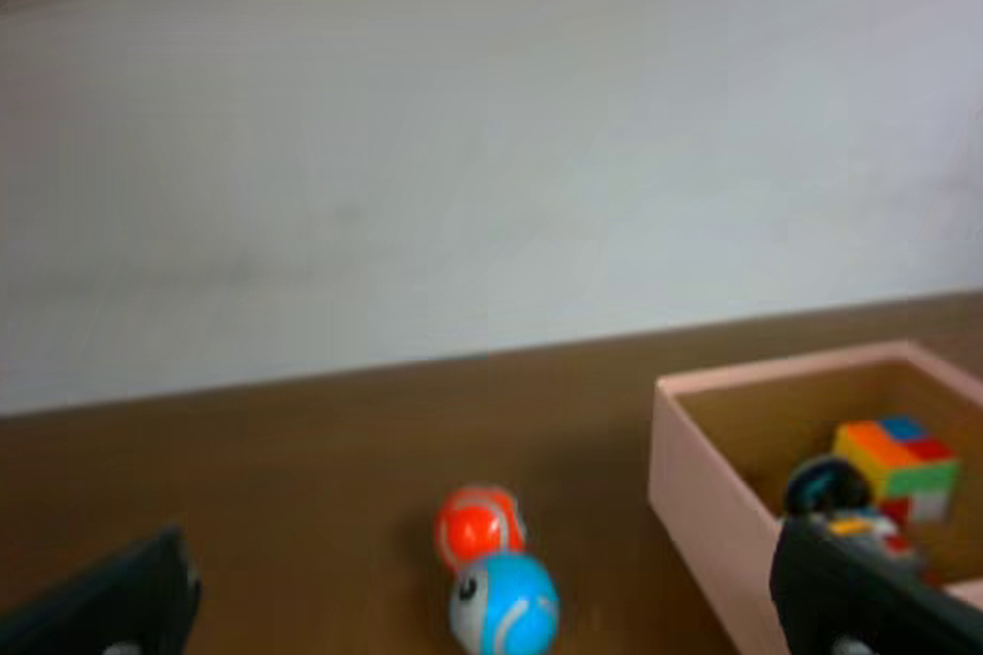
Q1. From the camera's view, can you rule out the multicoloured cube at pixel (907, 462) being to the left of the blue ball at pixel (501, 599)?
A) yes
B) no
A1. A) yes

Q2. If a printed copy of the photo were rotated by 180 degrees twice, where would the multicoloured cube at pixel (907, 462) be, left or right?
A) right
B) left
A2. A) right

